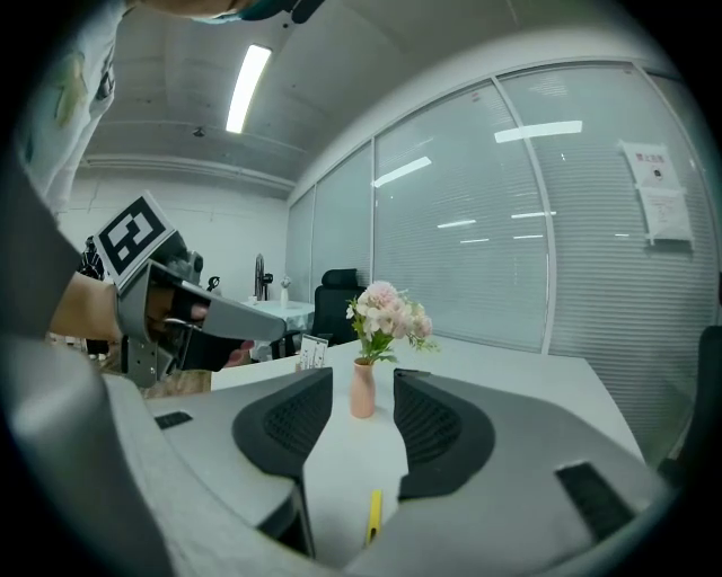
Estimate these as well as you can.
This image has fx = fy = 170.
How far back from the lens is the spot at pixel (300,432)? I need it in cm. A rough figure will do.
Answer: Looks like 6 cm.
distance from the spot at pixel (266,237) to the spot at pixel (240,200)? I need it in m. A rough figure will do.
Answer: 0.85 m
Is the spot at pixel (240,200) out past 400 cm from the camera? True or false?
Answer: False
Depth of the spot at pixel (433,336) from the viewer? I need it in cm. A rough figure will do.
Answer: That's 91 cm.
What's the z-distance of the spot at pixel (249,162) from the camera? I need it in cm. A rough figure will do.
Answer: The spot at pixel (249,162) sits about 227 cm away.
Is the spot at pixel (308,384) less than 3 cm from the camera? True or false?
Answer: False
